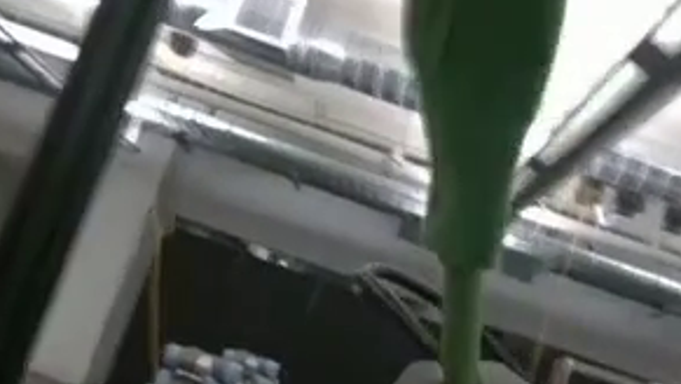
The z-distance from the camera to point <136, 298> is 4.93 m.
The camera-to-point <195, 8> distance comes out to 3.85 m.
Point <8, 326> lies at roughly 0.43 m from the camera.
